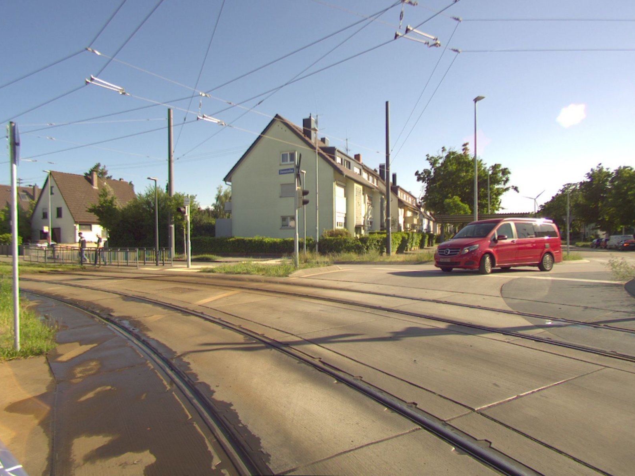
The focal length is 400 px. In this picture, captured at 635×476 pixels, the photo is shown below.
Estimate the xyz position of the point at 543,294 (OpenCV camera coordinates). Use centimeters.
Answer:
(488, 118, 886)

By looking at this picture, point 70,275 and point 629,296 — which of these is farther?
point 70,275

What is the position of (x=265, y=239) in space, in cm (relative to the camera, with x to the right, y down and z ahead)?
(-391, 11, 2949)

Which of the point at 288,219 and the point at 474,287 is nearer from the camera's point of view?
the point at 474,287

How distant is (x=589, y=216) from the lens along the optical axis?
73.7 meters

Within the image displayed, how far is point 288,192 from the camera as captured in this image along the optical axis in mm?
34600

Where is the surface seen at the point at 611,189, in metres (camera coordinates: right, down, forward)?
(43.02, -7.02, 60.57)

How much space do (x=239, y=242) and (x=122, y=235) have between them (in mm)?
13644

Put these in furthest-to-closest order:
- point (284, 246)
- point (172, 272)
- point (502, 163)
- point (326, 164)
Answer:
point (502, 163)
point (326, 164)
point (284, 246)
point (172, 272)

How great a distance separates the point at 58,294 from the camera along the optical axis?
10191 mm

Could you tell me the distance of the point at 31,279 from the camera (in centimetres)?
1440

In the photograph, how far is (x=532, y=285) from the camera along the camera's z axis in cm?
987

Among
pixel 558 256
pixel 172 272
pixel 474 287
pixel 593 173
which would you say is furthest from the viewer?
pixel 593 173

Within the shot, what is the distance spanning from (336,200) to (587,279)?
24080mm

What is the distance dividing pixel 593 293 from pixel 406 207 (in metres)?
61.1

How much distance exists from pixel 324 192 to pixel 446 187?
20.5 m

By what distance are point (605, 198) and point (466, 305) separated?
78.4 m

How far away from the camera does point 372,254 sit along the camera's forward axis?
80.7 feet

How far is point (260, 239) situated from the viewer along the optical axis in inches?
1155

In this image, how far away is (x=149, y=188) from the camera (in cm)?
3578

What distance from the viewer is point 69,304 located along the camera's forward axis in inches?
342

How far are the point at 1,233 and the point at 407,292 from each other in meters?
54.7

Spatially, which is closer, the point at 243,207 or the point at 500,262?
the point at 500,262
